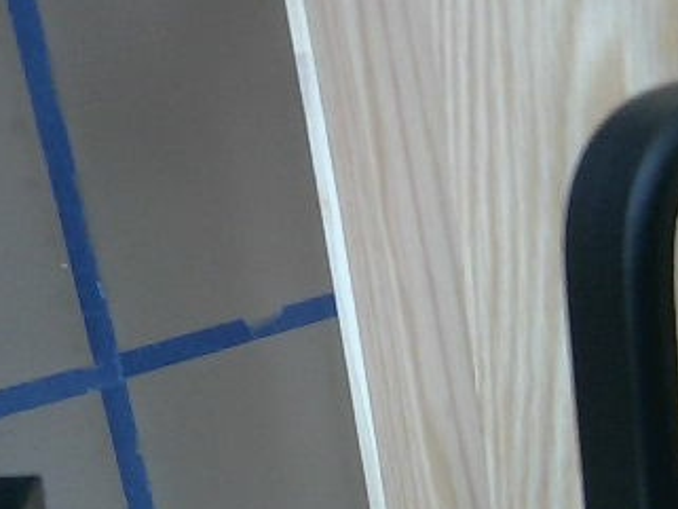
**Question:** Camera distance of the spot at pixel (113, 9)? Tell me briefly.
**Answer:** That's 13.2 in.

**Question:** How far is the spot at pixel (300, 195) from me, looking through this camera? Tell me briefly.
**Answer:** I'd say 14.8 in.

**Question:** Depth estimate for the spot at pixel (664, 205), please. Tell me briefly.
**Answer:** It's about 4.9 in away.

**Question:** The spot at pixel (653, 332) to the spot at pixel (229, 148), how far? Tell me briefly.
**Answer:** I get 9.9 in.

